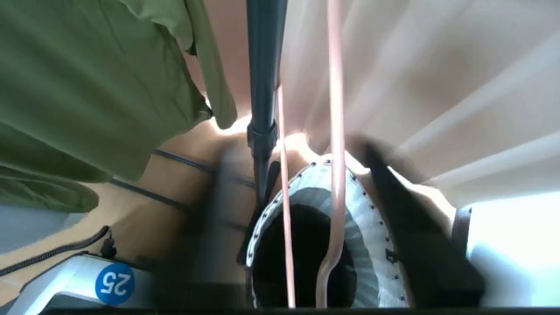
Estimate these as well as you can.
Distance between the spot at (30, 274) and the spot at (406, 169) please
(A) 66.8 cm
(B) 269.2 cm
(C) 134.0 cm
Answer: (C) 134.0 cm
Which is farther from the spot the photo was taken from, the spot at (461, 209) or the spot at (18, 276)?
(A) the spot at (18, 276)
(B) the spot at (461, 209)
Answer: (B) the spot at (461, 209)
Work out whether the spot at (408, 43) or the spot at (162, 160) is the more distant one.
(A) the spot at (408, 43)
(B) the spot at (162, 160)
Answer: (B) the spot at (162, 160)
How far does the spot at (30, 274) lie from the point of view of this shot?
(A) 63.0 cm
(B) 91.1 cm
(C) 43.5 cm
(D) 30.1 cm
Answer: (B) 91.1 cm
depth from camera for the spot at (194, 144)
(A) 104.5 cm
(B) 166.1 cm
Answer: (A) 104.5 cm
